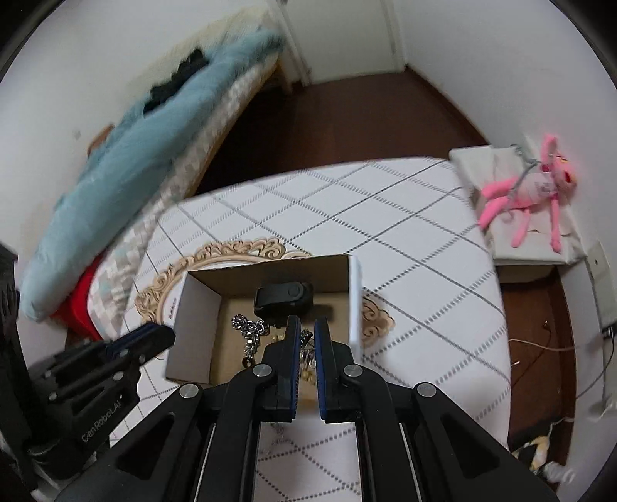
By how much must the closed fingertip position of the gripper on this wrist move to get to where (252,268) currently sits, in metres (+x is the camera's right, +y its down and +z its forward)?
(-0.051, -0.031, 0.087)

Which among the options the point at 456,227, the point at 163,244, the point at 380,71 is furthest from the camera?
the point at 380,71

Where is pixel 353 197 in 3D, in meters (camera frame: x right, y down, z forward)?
(0.063, -0.087, 0.308)

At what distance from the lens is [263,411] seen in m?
0.063

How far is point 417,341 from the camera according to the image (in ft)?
0.658

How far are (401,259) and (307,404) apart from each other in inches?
7.07

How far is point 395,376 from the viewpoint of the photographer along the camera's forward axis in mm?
191

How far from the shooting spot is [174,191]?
1.716 ft

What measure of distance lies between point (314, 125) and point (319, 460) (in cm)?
148.9

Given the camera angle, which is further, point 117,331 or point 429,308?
point 117,331

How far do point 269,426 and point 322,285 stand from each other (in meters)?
0.157

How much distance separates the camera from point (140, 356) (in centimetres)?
11.7

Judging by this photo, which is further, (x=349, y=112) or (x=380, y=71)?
(x=380, y=71)

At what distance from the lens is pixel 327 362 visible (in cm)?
8.1

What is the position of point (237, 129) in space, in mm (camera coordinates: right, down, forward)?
(-531, -1017, 1565)

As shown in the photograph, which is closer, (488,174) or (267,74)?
(488,174)

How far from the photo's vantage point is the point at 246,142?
139.4cm

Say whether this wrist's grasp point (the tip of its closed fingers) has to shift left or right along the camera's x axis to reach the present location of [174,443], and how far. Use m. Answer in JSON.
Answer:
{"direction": "left", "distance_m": 0.035}

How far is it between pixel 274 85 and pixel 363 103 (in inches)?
38.22

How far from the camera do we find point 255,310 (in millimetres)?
222

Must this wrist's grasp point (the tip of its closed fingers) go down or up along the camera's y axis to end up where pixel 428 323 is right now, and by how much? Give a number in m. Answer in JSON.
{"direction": "down", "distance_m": 0.023}

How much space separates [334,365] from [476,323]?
19.1 cm

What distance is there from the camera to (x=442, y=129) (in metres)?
0.967

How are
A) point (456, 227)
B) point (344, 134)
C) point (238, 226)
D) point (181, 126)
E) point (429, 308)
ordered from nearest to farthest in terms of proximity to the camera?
point (429, 308), point (456, 227), point (238, 226), point (181, 126), point (344, 134)

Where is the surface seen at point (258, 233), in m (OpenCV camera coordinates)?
(-0.068, -0.040, 0.327)

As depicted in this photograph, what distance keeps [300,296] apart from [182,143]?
0.607 meters

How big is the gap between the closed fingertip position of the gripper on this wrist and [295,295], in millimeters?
73
